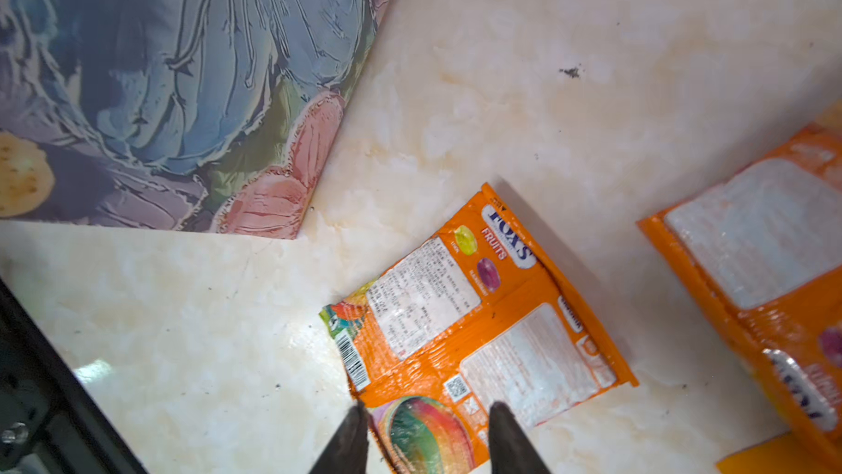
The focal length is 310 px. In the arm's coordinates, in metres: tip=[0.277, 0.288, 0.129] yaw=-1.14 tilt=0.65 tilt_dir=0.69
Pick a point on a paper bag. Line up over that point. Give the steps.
Paper bag: at (162, 101)
Going straight down, the gripper lands at: (450, 361)
Error right in the image ≈ -0.104 m
Error up in the image ≈ 0.107 m
Image right, in the arm's axes = (cos(yaw), sin(yaw)) = (cos(-1.14), sin(-1.14)) = (0.418, -0.909)
Image up, in the arm's axes = (-sin(yaw), cos(yaw)) = (0.909, 0.418)
Move = error right * image right + error up * image up = -0.104 * (0.418, -0.909) + 0.107 * (0.909, 0.418) = (0.054, 0.139) m
Target = tip + move = (0.277, 0.288) + (0.054, 0.139) = (0.331, 0.427) m
Length of the move = sqrt(0.054^2 + 0.139^2) = 0.149 m
Lined up already (within 0.02 m)? 0.149 >= 0.02, so no
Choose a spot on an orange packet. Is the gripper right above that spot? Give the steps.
Orange packet: at (474, 326)
Going straight down, the gripper lands at: (450, 361)
Error right in the image ≈ 0.014 m
Error up in the image ≈ 0.019 m
Image right, in the arm's axes = (cos(yaw), sin(yaw)) = (cos(-1.14), sin(-1.14)) = (0.418, -0.909)
Image up, in the arm's axes = (-sin(yaw), cos(yaw)) = (0.909, 0.418)
Move = error right * image right + error up * image up = 0.014 * (0.418, -0.909) + 0.019 * (0.909, 0.418) = (0.023, -0.005) m
Target = tip + move = (0.277, 0.288) + (0.023, -0.005) = (0.300, 0.283) m
Length of the move = sqrt(0.023^2 + (-0.005)^2) = 0.024 m
Lined up (within 0.02 m)? 0.024 >= 0.02, so no
